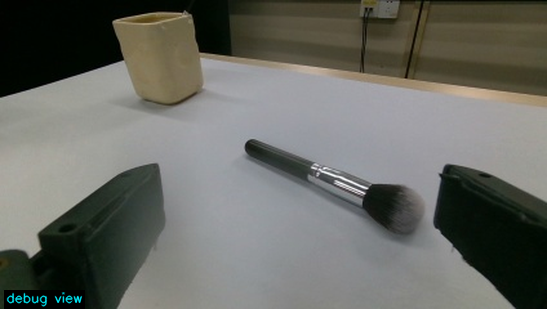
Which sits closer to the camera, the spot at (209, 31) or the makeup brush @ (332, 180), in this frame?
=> makeup brush @ (332, 180)
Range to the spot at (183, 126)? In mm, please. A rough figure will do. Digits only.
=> 340
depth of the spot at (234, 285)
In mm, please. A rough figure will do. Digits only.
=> 169
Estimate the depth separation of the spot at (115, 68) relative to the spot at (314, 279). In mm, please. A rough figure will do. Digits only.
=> 395
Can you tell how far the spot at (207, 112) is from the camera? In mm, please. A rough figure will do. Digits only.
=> 370
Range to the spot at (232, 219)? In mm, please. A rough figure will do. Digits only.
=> 213
